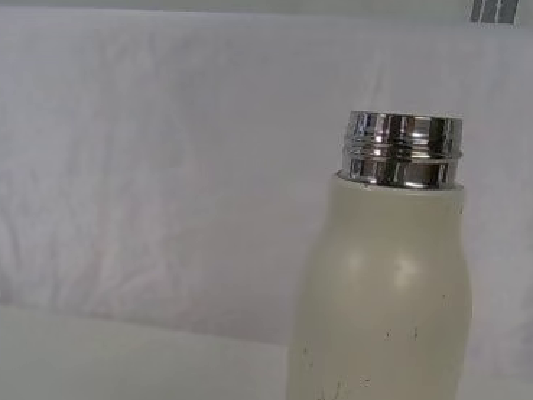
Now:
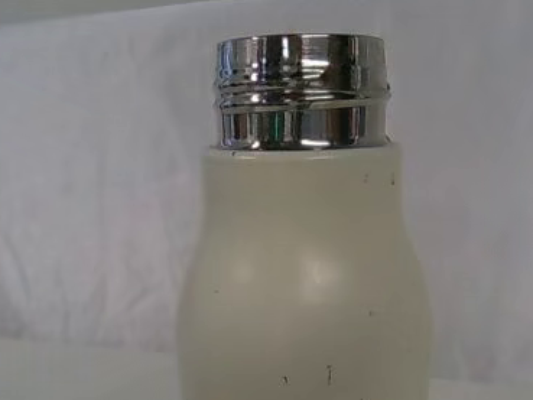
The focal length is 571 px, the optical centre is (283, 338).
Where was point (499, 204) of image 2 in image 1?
[465, 218]
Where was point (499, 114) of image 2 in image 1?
[472, 143]
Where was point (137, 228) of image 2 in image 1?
[138, 211]
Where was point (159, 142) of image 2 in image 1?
[168, 134]
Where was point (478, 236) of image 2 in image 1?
hidden
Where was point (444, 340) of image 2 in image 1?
hidden
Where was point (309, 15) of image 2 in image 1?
[319, 38]
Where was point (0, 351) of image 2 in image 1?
out of view
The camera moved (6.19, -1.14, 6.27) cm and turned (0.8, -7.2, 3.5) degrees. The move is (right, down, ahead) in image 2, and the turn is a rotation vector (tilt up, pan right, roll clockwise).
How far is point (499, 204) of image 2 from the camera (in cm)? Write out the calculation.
Match in image 1: (465, 218)
Lens distortion: small
Without the rotation = (465, 218) rotated by (-0.8, 7.2, -3.5) degrees = (539, 207)
Disparity in x = 539 − 499 = 40 px
Pixels from centre = 539 − 283 = 256 px
Depth = (focal length × move right − pixels from centre × move ahead) / disparity = (571 × 6.19 − 256 × 6.27) / 40 = (3534.49 − 1605.12) / 40 = 1929.37 / 40 = 48.2 cm
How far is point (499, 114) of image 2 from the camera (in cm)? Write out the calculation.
Match in image 1: (472, 143)
Lens distortion: small
Without the rotation = (472, 143) rotated by (-0.8, 7.2, -3.5) degrees = (541, 128)
Disparity in x = 541 − 499 = 42 px
Pixels from centre = 541 − 283 = 258 px
Depth = (focal length × move right − pixels from centre × move ahead) / disparity = (571 × 6.19 − 258 × 6.27) / 42 = (3534.49 − 1617.66) / 42 = 1916.83 / 42 = 45.6 cm
